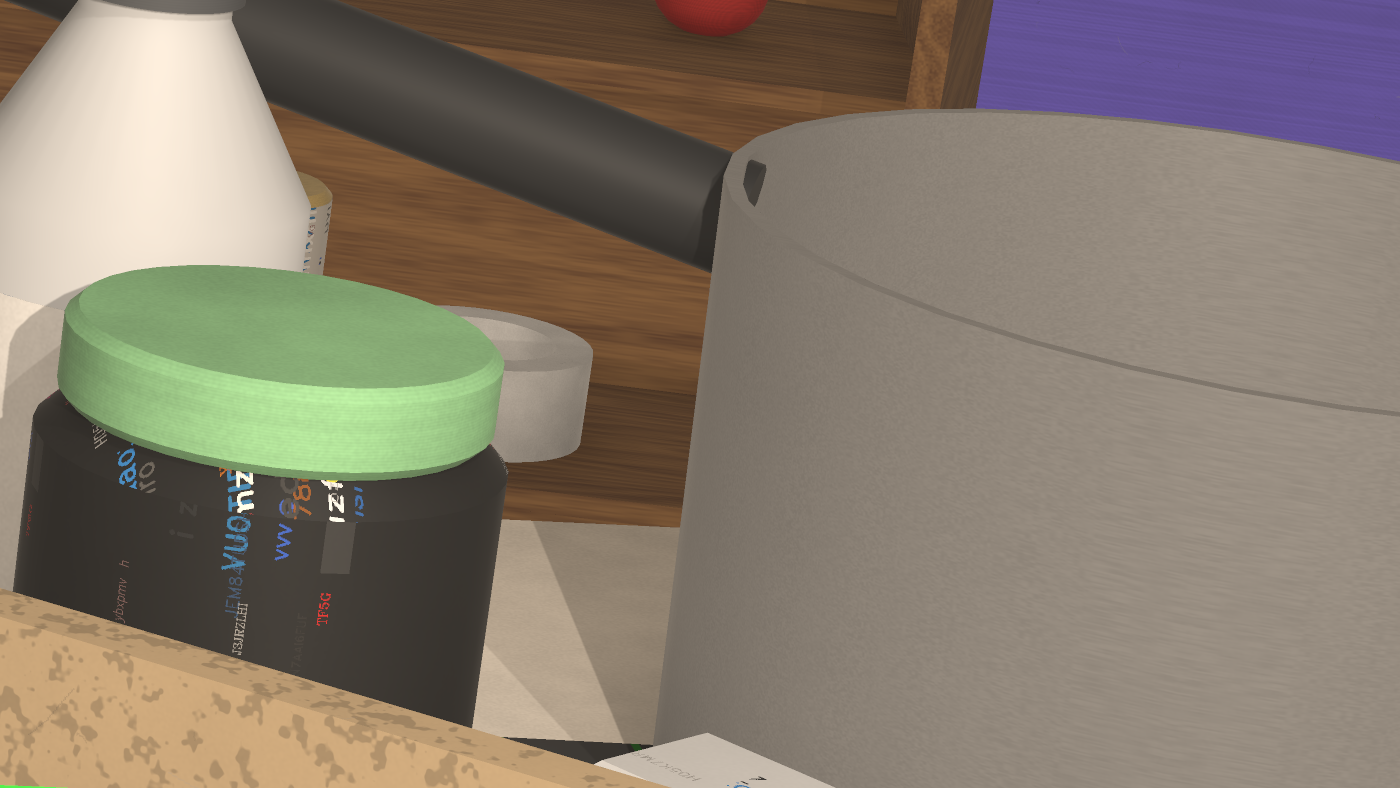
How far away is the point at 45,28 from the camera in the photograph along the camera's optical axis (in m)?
2.671

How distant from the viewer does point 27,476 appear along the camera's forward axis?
0.814 m

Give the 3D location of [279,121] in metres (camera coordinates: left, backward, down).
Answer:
(0.221, -2.692, -0.143)

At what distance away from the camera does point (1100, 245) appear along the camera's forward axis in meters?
1.007

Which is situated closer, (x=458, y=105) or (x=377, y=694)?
(x=377, y=694)

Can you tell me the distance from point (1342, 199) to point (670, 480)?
1593 mm

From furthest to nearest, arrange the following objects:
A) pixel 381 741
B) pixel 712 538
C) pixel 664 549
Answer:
pixel 664 549 > pixel 712 538 > pixel 381 741

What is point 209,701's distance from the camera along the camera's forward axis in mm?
736

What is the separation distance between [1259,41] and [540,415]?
82.5 centimetres

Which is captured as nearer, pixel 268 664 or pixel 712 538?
pixel 268 664

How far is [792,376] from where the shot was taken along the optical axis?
2.837ft

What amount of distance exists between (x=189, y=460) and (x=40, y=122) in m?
0.091

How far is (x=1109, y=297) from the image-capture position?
3.317ft

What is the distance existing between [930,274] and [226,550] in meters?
0.245

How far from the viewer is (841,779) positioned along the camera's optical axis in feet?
2.835

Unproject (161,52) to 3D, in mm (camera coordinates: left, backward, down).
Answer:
(90, -851, -57)

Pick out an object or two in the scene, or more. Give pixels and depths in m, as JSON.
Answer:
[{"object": "jar", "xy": [274, 477], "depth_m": 0.786}]

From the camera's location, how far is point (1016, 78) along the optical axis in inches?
127.46
